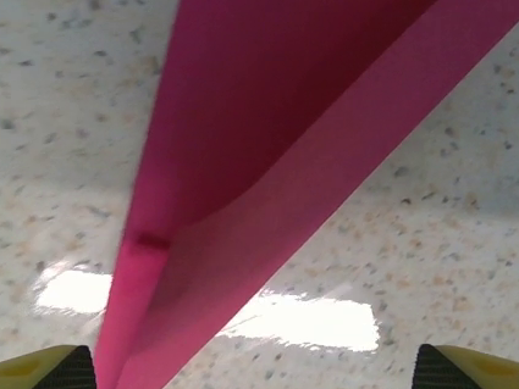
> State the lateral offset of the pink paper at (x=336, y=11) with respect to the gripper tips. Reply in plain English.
I'd say 1.9 cm right.
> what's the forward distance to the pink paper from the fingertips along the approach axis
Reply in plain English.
About 5.0 cm, forward only.
